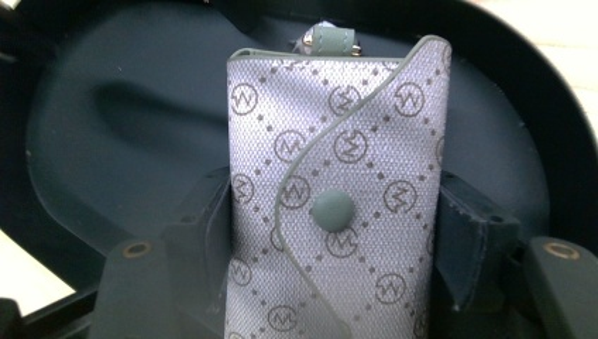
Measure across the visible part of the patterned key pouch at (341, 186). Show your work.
True span ≈ 5.3 cm
Opposite edges: (232, 186), (438, 187)
Apparent span = sqrt((438 - 232)^2 + (187 - 186)^2) = 206 px
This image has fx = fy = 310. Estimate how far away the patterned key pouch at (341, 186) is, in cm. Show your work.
Distance = focal length * true span / apparent span = 310 * 5.3 / 206 = 8.0 cm
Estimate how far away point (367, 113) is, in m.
0.073
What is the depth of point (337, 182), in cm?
7.6
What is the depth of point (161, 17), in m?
0.175
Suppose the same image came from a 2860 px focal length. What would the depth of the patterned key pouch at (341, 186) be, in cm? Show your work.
Distance = focal length * true span / apparent span = 2860 * 5.3 / 206 = 73.6 cm
